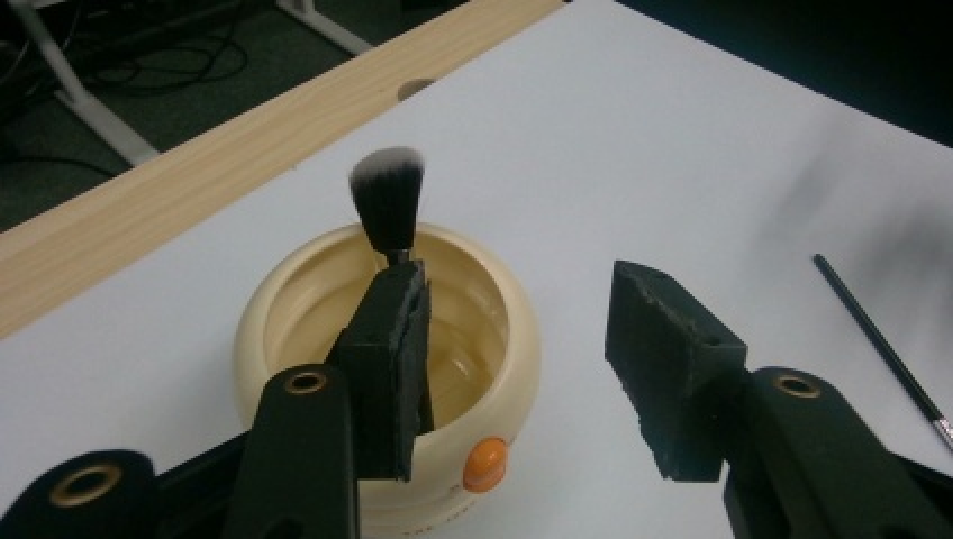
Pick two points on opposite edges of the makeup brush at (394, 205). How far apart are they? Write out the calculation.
Physical span ~ 2.0 cm
Endpoints: (356, 205), (416, 205)
Apparent span = 416 - 356 = 60 px
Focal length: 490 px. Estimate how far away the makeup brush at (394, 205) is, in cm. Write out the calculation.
Distance = focal length * physical span / apparent span = 490 * 2.0 / 60 = 16.3 cm
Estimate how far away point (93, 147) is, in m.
1.249
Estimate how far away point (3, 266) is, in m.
0.292
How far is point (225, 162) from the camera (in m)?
0.358
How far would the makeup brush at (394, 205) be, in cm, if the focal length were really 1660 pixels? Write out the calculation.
Distance = focal length * physical span / apparent span = 1660 * 2.0 / 60 = 55.3 cm
